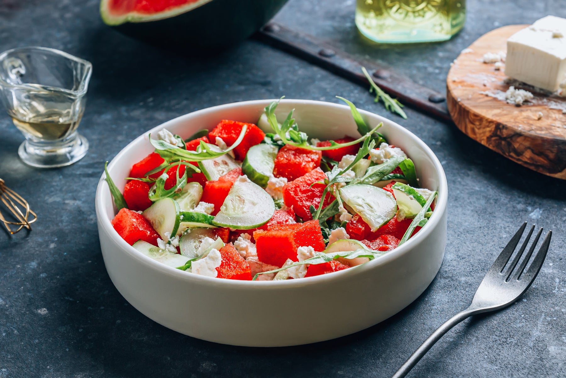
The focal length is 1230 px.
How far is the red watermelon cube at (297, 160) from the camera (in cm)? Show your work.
Opposite edges: (274, 162), (320, 162)
Physical span ≈ 3.7 cm
Span in pixels = 320 - 274 = 46 px
Depth = focal length · physical span / span in pixels = 1230 · 3.7 / 46 = 98.9 cm
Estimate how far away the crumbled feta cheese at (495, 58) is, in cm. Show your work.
Opposite edges: (482, 58), (505, 57)
Physical span ≈ 2.1 cm
Span in pixels = √((505 - 482)² + (58 - 57)²) = 23 px
Depth = focal length · physical span / span in pixels = 1230 · 2.1 / 23 = 112.3 cm
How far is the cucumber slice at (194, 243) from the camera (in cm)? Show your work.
Opposite edges: (182, 255), (212, 228)
Physical span ≈ 3.1 cm
Span in pixels = √((212 - 182)² + (255 - 228)²) = 40 px
Depth = focal length · physical span / span in pixels = 1230 · 3.1 / 40 = 95.3 cm
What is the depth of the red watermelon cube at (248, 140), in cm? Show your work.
Opposite edges: (262, 131), (235, 158)
Physical span ≈ 3.2 cm
Span in pixels = √((262 - 235)² + (158 - 131)²) = 38 px
Depth = focal length · physical span / span in pixels = 1230 · 3.2 / 38 = 103.6 cm
